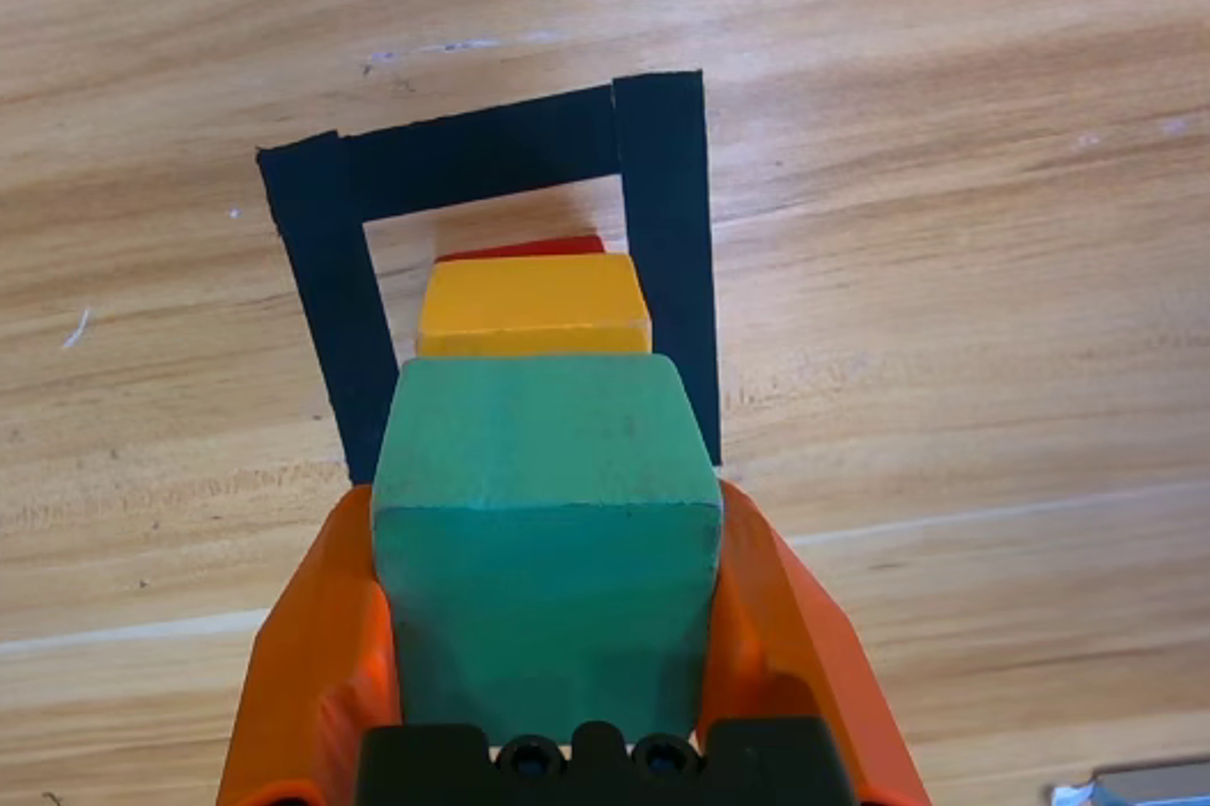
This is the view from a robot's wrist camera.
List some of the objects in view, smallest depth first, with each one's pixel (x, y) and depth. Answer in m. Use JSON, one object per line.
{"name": "yellow block", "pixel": [591, 304], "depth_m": 0.155}
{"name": "black tape square", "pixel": [322, 191], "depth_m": 0.213}
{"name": "red block", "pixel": [588, 244], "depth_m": 0.217}

